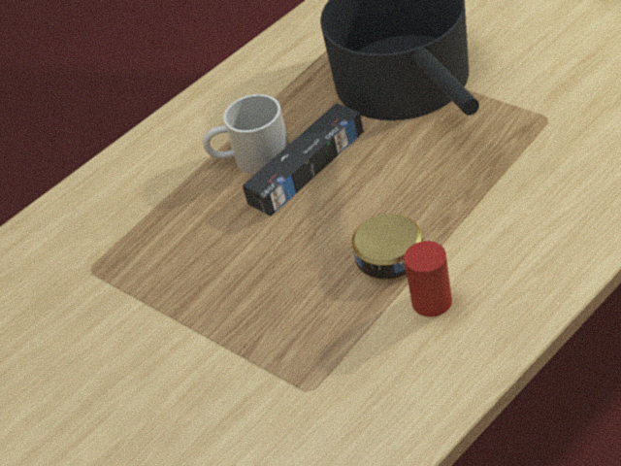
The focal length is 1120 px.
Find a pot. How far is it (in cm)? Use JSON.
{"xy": [399, 73], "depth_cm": 149.0}
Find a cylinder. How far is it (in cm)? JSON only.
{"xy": [428, 279], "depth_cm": 125.2}
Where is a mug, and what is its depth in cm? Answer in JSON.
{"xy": [255, 142], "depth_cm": 148.3}
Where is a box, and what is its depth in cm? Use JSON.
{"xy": [303, 159], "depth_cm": 147.4}
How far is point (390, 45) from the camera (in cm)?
166.9
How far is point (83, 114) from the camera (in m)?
2.818
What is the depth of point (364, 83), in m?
1.518
